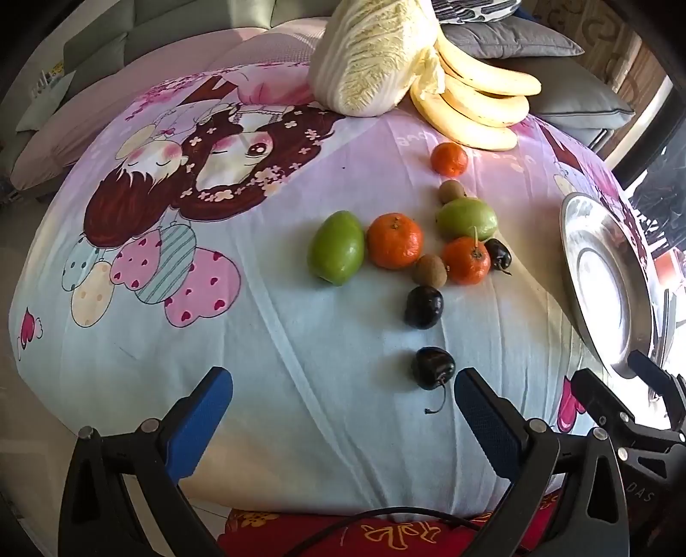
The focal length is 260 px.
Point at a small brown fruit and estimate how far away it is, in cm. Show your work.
Location: (429, 271)
Opposite edges: (414, 267), (447, 274)
Size in pixels = sqrt((447 - 414)^2 + (274 - 267)^2) = 34 px
True size ≈ 2.3 cm
Distance from the camera = focal length * true size / size in pixels = 260 * 2.3 / 34 = 17.6 cm
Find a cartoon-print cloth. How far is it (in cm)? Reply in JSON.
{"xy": [165, 268], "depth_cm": 18.0}
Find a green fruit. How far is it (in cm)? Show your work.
Location: (337, 248)
Opposite edges: (315, 235), (363, 259)
Size in pixels = sqrt((363 - 315)^2 + (259 - 235)^2) = 54 px
True size ≈ 3.5 cm
Distance from the camera = focal length * true size / size in pixels = 260 * 3.5 / 54 = 16.9 cm
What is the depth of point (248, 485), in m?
0.132
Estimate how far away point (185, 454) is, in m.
0.062
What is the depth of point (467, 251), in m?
0.171
